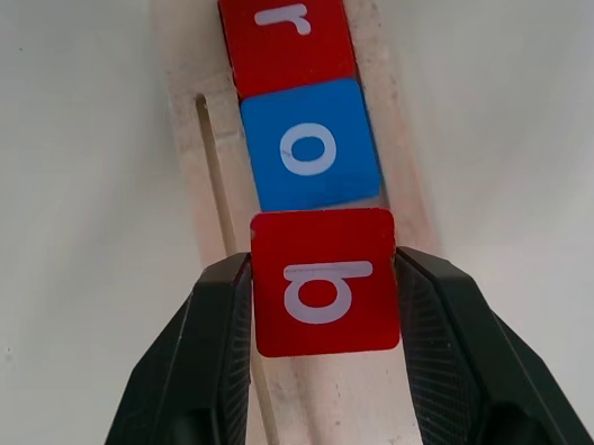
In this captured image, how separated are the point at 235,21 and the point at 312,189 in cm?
4.8

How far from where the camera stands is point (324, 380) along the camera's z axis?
11.9 centimetres

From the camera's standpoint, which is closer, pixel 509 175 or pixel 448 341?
pixel 448 341

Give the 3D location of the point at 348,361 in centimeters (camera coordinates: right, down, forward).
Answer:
(1.4, 3.7, 11.9)

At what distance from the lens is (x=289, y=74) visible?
0.115 metres

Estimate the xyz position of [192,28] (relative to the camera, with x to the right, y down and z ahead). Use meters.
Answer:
(-0.028, -0.052, 0.120)

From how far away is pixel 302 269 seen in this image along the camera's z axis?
0.098 metres

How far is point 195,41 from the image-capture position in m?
0.119

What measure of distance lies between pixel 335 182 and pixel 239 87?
0.035 m

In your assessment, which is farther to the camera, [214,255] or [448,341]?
[214,255]

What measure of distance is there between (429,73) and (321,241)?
0.069 m

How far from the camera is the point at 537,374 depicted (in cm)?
6.1

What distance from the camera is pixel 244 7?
0.116 metres

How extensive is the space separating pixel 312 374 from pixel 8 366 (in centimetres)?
9.3

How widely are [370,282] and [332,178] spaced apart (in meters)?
0.030

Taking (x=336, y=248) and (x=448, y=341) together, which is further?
(x=336, y=248)

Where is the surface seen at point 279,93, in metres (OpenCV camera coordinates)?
(-0.004, -0.033, 0.114)

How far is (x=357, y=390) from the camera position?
119mm

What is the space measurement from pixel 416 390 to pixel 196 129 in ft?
0.271

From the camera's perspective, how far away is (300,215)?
0.098m

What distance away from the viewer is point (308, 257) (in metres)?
0.098
